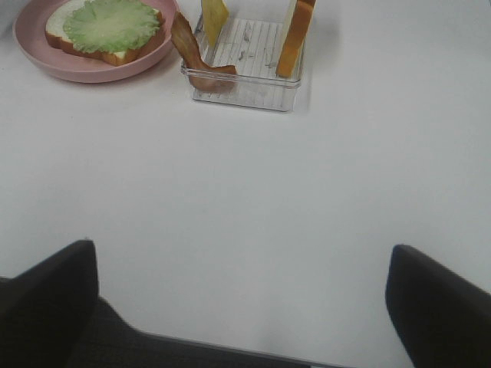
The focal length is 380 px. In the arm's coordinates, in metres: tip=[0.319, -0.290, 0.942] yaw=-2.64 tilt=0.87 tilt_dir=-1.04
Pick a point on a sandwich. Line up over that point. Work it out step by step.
Sandwich: at (116, 32)
Going straight down, the gripper lands at: (246, 338)
Offset right in the image ≈ -0.159 m
Offset up in the image ≈ 0.347 m
Image right, in the arm's axes = (cos(yaw), sin(yaw)) = (cos(-2.64), sin(-2.64)) = (-0.877, -0.481)
Image up, in the arm's axes = (-sin(yaw), cos(yaw)) = (0.481, -0.877)
Move = offset right × image right + offset up × image up = -0.159 × (-0.877, -0.481) + 0.347 × (0.481, -0.877) = (0.306, -0.228) m
New position = tip + move = (0.319, -0.290) + (0.306, -0.228) = (0.625, -0.518) m
Distance to move = √(0.306² + (-0.228)²) = 0.382 m
Already lined up (within 0.02 m)? 0.382 ≥ 0.02, so no
